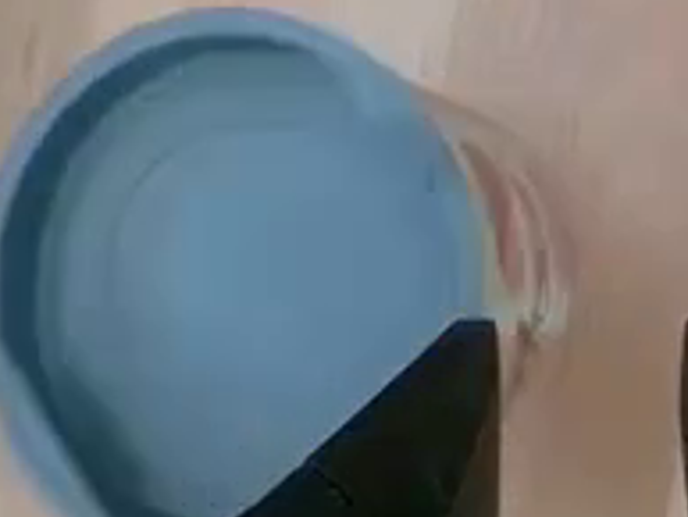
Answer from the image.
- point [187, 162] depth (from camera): 13.7 cm
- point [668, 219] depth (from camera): 17.1 cm
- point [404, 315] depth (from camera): 12.8 cm
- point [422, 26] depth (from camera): 18.7 cm
